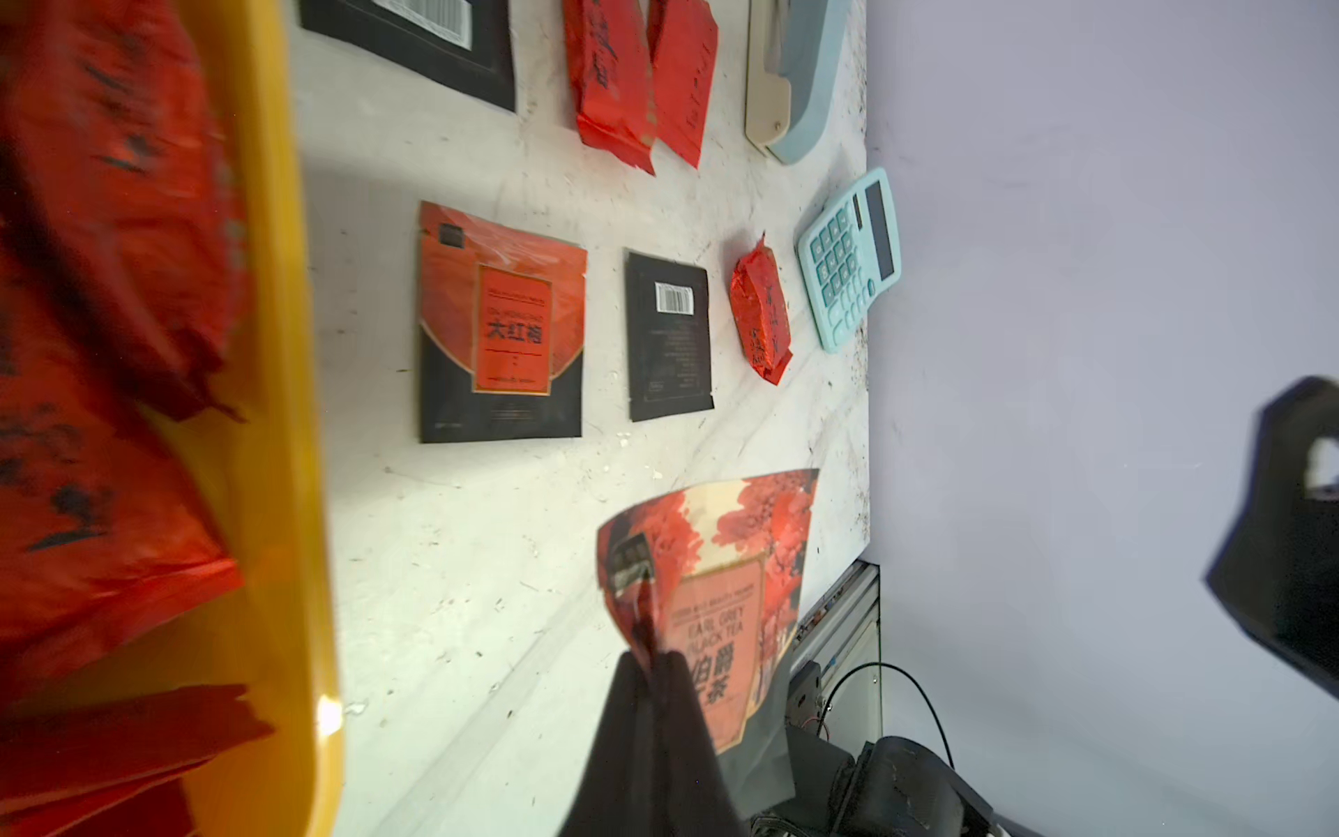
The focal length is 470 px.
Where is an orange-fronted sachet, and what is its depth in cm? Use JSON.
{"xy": [501, 326], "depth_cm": 20.5}
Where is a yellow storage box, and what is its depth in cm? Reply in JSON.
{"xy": [290, 363], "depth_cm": 10.0}
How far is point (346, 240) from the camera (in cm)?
16.4
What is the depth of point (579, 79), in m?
0.22
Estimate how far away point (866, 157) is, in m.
0.55
